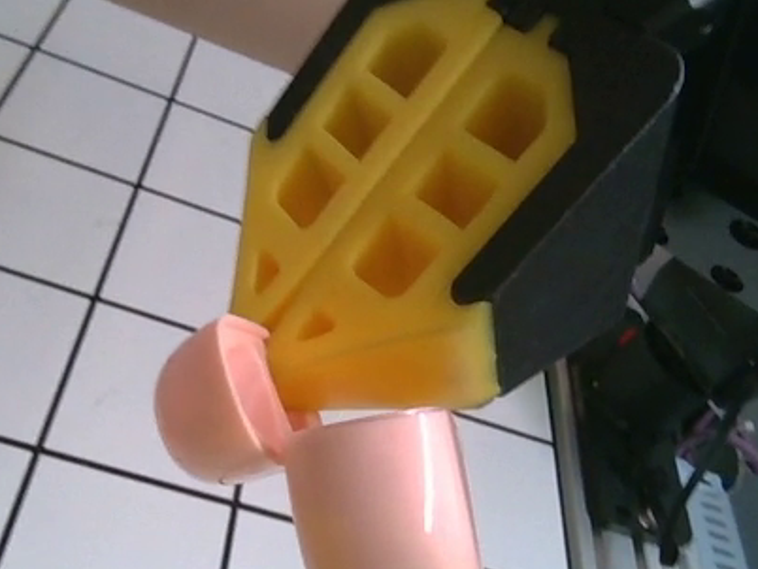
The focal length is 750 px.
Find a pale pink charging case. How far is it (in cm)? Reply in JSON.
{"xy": [378, 485], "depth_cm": 8.1}
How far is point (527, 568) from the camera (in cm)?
41.6
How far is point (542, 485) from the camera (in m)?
0.455
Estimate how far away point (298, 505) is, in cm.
8.6
